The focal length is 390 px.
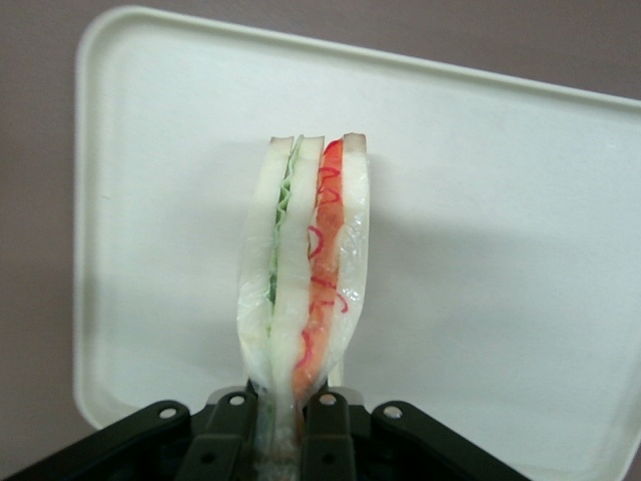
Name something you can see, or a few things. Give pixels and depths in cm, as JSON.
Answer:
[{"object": "tray", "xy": [522, 251], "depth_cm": 23.9}, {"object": "sandwich", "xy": [305, 272], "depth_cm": 12.6}]

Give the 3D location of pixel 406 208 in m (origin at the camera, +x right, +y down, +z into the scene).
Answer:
(0.050, -0.022, 0.233)

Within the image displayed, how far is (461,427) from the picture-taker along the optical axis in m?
0.272

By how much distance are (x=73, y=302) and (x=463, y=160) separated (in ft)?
0.856

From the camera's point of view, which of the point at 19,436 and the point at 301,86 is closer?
the point at 301,86

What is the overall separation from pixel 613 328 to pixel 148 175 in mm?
309

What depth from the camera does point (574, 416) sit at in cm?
26.8

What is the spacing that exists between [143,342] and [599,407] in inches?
12.35

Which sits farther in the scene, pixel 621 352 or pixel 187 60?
pixel 621 352

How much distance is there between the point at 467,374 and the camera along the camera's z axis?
0.857ft

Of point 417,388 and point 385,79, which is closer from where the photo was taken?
point 385,79

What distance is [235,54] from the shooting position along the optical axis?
21.3 centimetres

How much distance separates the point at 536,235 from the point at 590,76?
0.093 m

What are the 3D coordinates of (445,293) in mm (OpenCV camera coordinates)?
(77, 30, 246)

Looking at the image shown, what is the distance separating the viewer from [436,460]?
0.091 metres

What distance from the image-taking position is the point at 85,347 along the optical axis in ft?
0.845

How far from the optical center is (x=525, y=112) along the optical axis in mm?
219

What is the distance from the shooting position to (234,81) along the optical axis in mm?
216
